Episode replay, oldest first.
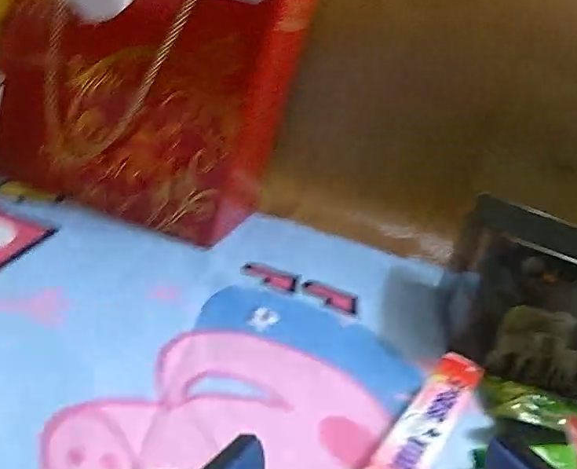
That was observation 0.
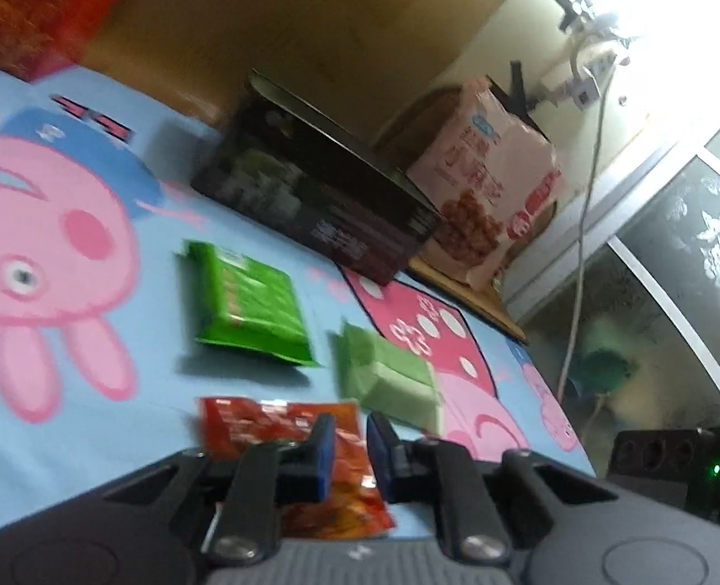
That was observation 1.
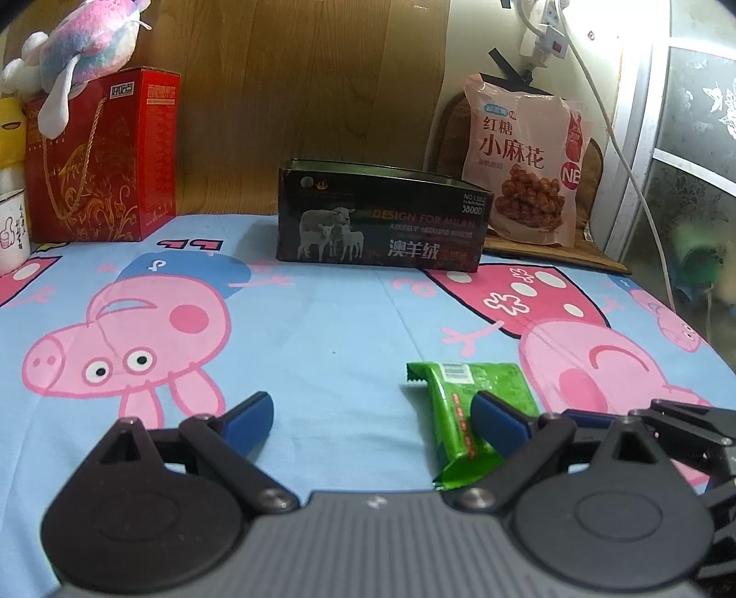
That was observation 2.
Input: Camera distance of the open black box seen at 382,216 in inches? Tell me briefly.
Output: I'd say 11.8 in.
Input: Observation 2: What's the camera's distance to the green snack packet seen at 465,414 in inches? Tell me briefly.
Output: Approximately 6.0 in.
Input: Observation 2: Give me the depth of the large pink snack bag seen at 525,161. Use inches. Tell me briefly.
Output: I'd estimate 16.4 in.
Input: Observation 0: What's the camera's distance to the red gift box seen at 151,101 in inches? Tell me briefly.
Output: It's 15.1 in away.
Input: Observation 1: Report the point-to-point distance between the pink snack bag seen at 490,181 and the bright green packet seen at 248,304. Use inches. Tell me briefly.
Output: Estimated: 16.1 in.
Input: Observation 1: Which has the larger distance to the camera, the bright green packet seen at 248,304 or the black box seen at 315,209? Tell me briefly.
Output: the black box
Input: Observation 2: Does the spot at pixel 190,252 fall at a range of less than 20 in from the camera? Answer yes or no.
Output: yes
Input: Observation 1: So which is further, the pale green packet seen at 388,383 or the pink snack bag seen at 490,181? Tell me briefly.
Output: That's the pink snack bag.
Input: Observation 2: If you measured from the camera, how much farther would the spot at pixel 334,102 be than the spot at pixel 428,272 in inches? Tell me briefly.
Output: Close to 2.8 in.
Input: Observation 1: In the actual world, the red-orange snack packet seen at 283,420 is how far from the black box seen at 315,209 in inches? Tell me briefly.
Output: Close to 7.5 in.
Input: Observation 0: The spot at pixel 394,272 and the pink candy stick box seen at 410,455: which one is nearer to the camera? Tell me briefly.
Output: The pink candy stick box seen at 410,455 is nearer.
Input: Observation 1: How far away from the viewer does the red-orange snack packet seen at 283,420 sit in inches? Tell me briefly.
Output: Approximately 6.8 in.
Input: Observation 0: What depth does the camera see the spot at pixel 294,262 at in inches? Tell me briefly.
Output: I'd say 16.5 in.
